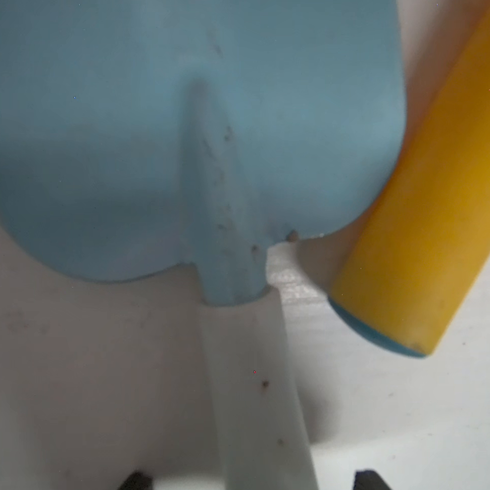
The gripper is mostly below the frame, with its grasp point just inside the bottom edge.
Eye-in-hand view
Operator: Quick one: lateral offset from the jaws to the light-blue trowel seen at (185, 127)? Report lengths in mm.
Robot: 13 mm to the left to line up with the light-blue trowel seen at (185, 127).
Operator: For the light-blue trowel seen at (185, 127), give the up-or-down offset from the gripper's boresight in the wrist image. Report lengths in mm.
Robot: Nudge it 85 mm up.
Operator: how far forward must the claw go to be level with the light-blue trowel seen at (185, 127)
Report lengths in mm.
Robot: 7 mm more.
